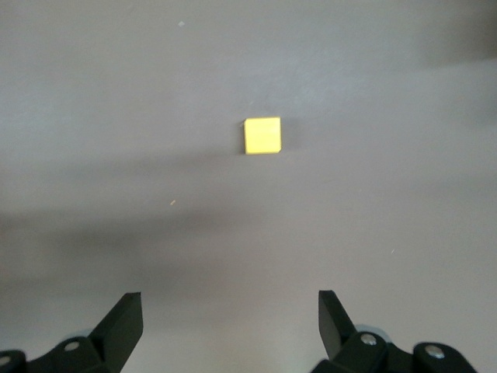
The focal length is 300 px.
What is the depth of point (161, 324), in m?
0.561
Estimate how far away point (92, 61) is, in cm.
45.5
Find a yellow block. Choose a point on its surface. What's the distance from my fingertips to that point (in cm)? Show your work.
Where the fingertips would meet: at (230, 297), depth ≈ 16.4 cm
Yellow block: at (262, 131), depth ≈ 44.1 cm
Ahead = object depth - fingertip depth = 44.1 - 16.4 = 27.7 cm
Right of the fingertips ≈ 2.9 cm
Down from the fingertips ≈ -14.2 cm
Distance = √(ahead² + right² + down²) = √(27.7² + 2.9² + (-14.2)²) = 31.3 cm
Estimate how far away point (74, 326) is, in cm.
56.1
